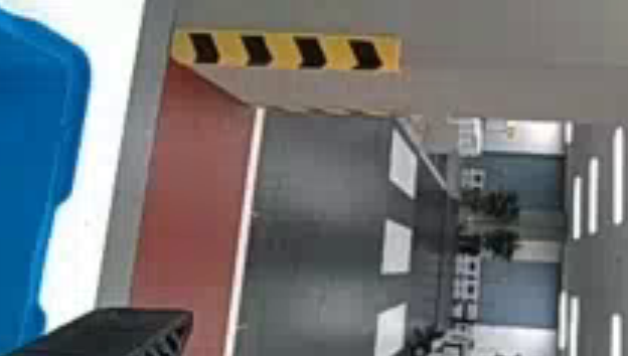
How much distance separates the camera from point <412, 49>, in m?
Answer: 2.090 meters.
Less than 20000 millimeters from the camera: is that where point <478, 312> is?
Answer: Yep.
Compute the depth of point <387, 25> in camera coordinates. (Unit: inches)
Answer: 83.6 inches.
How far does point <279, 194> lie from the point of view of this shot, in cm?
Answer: 376.3 centimeters.
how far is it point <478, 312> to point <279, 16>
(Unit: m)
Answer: 11.116 meters.
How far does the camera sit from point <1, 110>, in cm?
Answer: 54.6 centimeters.
